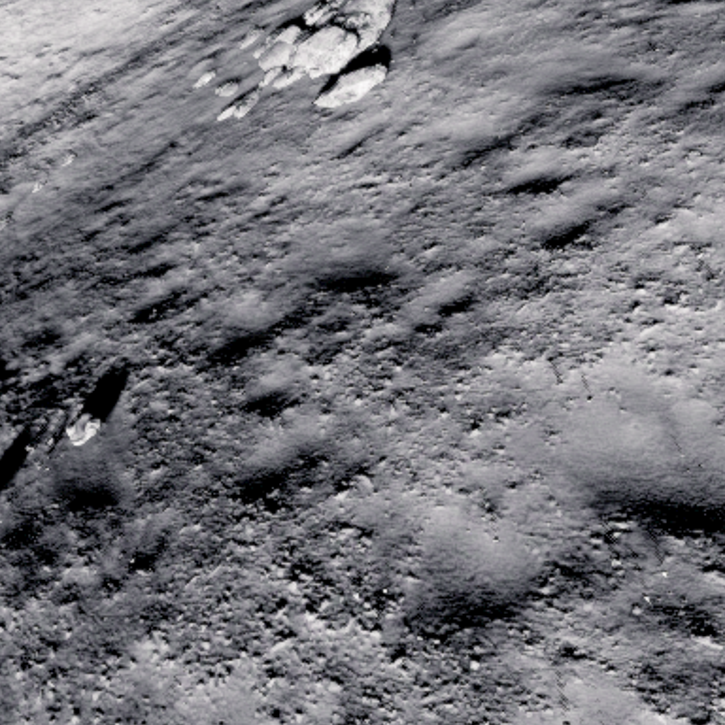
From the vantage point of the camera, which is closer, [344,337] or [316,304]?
[344,337]

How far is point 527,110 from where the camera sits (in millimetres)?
8353

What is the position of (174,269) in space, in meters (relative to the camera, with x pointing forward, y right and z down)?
(9.51, -3.11, -1.55)

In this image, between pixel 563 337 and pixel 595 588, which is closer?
pixel 595 588

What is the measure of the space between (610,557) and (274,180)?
7.53 m

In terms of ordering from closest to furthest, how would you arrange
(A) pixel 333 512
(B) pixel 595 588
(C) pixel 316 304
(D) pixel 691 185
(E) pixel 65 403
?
(B) pixel 595 588
(A) pixel 333 512
(D) pixel 691 185
(C) pixel 316 304
(E) pixel 65 403

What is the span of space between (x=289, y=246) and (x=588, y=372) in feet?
14.8

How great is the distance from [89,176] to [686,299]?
14.0 metres

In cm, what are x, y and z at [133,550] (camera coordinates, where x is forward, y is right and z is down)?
(624, -239, 191)

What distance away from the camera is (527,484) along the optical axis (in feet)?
17.6

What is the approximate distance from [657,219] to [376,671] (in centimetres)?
500

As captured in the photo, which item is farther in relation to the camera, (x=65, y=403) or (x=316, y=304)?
(x=65, y=403)

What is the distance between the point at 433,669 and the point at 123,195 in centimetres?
1145

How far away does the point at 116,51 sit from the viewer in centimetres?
2180

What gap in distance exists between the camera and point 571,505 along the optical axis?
516 cm

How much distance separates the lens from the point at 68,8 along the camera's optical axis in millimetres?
28434

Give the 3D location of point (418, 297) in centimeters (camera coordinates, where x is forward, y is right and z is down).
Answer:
(707, 60, -78)

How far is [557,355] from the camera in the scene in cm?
599

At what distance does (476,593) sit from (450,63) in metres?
8.32

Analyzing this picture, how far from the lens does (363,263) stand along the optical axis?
7.80m

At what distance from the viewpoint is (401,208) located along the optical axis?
27.0 feet

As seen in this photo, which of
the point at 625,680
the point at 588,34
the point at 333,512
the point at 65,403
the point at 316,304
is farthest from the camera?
the point at 588,34

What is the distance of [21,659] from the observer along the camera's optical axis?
19.2ft
